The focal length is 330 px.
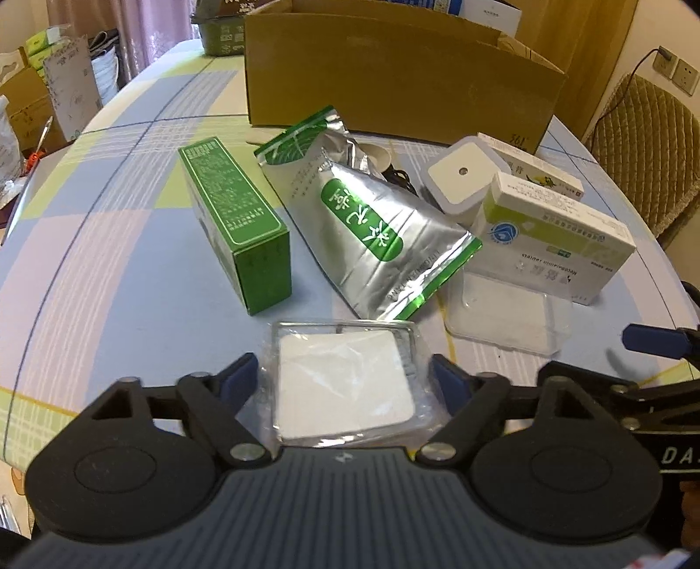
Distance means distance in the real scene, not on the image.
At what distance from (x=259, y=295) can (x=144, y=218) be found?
0.140 meters

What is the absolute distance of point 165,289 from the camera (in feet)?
0.624

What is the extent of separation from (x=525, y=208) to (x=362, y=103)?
8.09 inches

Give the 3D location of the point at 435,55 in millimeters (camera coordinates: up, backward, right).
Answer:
(208, -245, 85)

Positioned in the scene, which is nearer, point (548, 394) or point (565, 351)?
point (548, 394)

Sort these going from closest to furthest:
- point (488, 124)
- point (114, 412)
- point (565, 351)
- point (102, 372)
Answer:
point (114, 412) < point (102, 372) < point (565, 351) < point (488, 124)

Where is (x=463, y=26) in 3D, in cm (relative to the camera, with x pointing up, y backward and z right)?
(38.1, -35.9, 17.9)

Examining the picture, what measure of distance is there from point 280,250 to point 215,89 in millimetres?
371

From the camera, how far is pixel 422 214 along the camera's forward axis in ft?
0.611

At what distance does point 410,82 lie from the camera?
0.893 feet

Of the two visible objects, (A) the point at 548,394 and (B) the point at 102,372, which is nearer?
(A) the point at 548,394

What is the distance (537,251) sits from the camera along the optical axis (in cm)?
18.8

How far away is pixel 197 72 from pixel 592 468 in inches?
24.16

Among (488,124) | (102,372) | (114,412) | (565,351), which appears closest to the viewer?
(114,412)

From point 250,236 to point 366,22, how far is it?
0.230 metres

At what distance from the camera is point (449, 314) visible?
7.87 inches

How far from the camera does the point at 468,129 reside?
1.020 ft

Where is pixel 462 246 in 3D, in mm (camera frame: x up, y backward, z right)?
(18, -179, 67)

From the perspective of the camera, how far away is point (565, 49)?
594 mm

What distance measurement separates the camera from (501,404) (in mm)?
78

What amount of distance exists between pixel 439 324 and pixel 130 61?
175.8 cm

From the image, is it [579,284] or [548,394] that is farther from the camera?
[579,284]

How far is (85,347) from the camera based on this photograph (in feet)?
0.512
